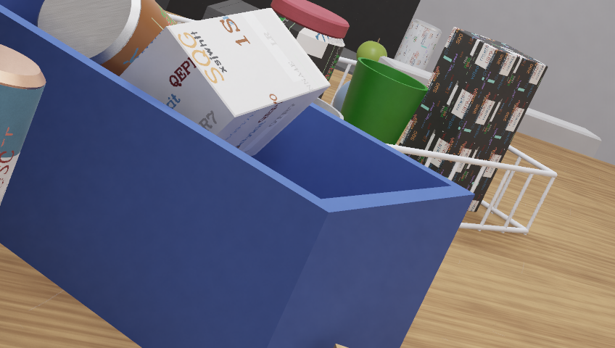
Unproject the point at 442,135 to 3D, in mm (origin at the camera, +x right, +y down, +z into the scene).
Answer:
(136, -39, 1151)

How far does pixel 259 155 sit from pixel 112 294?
7.96 inches

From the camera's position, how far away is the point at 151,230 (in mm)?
606

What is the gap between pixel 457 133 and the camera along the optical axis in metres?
1.14

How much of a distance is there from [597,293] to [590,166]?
78.3 cm

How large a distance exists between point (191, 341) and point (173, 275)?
0.04 metres

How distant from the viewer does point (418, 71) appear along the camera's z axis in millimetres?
1935

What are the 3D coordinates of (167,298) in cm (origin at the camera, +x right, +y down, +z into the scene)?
(-7.4, 6.6, 60.2)

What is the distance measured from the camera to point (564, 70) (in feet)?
12.77

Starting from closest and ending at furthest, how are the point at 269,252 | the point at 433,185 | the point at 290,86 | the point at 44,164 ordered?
the point at 269,252, the point at 44,164, the point at 290,86, the point at 433,185

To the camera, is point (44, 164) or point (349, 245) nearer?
point (349, 245)

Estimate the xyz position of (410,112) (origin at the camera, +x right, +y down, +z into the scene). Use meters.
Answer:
(0.100, -0.061, 1.110)

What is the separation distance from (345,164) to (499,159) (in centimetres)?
48.2

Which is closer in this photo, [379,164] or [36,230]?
[36,230]

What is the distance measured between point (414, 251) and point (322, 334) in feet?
0.30

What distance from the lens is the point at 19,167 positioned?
650 millimetres

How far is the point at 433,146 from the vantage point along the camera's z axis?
1.16 m

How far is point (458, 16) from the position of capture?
3908 mm

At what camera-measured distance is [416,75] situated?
1911 millimetres

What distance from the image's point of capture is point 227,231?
58.2cm

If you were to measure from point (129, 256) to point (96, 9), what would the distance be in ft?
0.57

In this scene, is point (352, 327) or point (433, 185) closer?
point (352, 327)

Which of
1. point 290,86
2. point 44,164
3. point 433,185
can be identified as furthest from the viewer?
point 433,185
